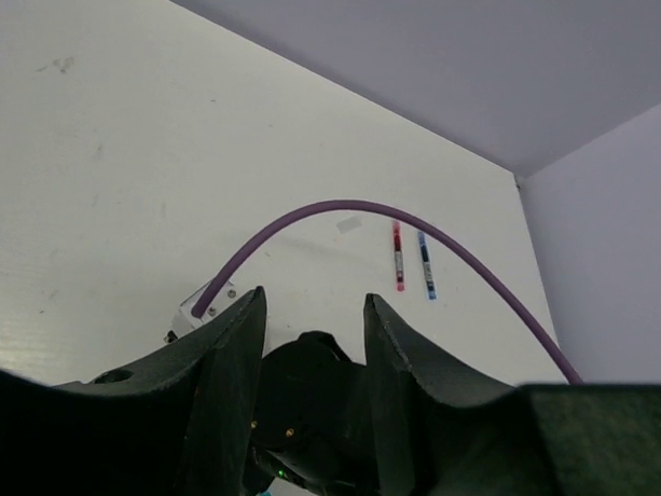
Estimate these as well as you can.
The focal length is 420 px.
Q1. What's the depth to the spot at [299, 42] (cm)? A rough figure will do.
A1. 64 cm

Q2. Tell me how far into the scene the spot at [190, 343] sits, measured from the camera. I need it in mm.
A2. 95 mm

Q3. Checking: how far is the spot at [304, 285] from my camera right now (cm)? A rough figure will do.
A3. 52 cm

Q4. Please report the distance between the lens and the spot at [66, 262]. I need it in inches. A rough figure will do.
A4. 15 in

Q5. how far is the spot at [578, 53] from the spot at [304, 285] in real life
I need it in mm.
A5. 584 mm

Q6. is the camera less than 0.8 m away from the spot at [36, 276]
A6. yep

